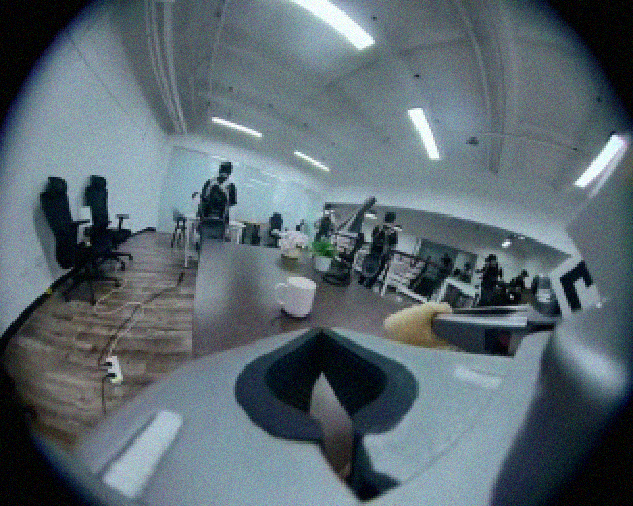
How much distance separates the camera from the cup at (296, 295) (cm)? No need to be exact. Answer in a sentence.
Looking through the camera, the cup at (296, 295) is about 38 cm away.
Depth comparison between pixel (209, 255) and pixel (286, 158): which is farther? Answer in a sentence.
Of pixel (209, 255) and pixel (286, 158), the one sitting further away is pixel (286, 158).
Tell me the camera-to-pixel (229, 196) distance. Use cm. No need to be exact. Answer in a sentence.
Pixel (229, 196) sits 159 cm from the camera.
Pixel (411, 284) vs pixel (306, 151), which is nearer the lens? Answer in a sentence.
Checking pixel (411, 284) against pixel (306, 151), the one with less depth is pixel (411, 284).
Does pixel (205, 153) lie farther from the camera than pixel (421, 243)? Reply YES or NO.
NO
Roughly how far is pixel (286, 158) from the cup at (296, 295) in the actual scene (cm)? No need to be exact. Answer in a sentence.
A string stretched from pixel (286, 158) to the cup at (296, 295) would measure 489 cm.
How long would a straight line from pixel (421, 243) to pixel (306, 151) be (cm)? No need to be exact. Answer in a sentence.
The direct distance between pixel (421, 243) and pixel (306, 151) works out to 454 cm.
